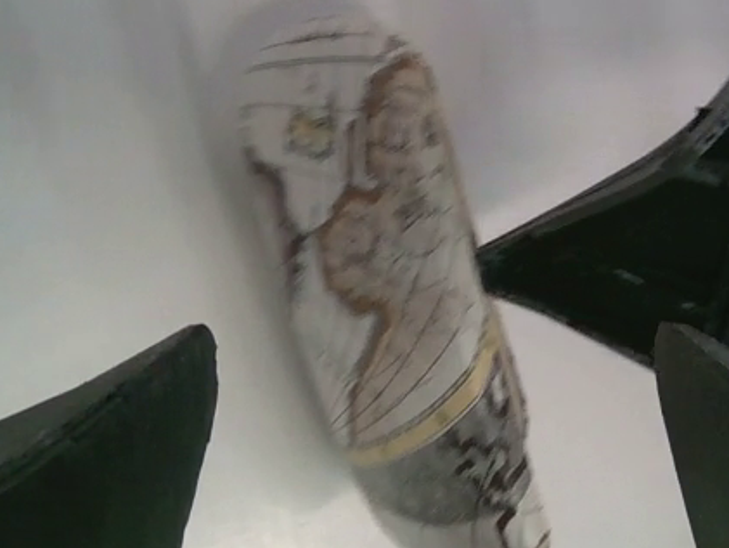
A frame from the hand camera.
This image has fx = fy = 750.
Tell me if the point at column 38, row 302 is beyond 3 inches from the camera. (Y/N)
Y
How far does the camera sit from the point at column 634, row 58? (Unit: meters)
Its depth is about 0.372 meters.
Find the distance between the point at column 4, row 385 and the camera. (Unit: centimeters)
That's 18.5 centimeters.
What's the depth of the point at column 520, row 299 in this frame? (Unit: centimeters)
Roughly 23.8 centimeters.
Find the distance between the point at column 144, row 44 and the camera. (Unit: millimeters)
Estimated at 209 millimeters.
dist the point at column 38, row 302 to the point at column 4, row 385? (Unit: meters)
Looks like 0.021 meters.
